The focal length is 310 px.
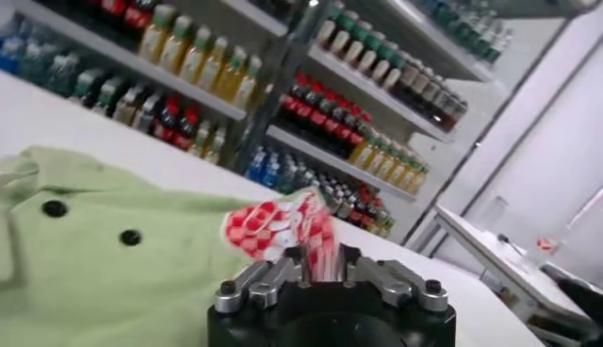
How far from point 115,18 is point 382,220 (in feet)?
4.717

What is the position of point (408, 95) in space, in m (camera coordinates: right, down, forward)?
(0.495, -0.385, 1.473)

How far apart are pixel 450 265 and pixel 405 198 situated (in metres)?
1.546

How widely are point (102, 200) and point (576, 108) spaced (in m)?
3.199

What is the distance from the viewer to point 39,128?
0.330 m

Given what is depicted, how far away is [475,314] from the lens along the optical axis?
575 mm

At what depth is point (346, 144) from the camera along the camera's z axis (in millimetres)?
1465

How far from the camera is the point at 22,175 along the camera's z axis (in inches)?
10.34

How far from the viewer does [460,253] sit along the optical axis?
2.695 meters

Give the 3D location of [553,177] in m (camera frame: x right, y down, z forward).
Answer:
(2.143, 0.010, 2.636)

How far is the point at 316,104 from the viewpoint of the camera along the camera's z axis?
136.1cm

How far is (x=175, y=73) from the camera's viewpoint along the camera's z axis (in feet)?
3.849

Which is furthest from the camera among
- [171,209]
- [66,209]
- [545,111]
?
[545,111]

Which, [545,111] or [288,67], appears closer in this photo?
[288,67]

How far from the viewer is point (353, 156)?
1491 mm

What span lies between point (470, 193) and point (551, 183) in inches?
31.06

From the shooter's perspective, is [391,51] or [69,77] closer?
[69,77]

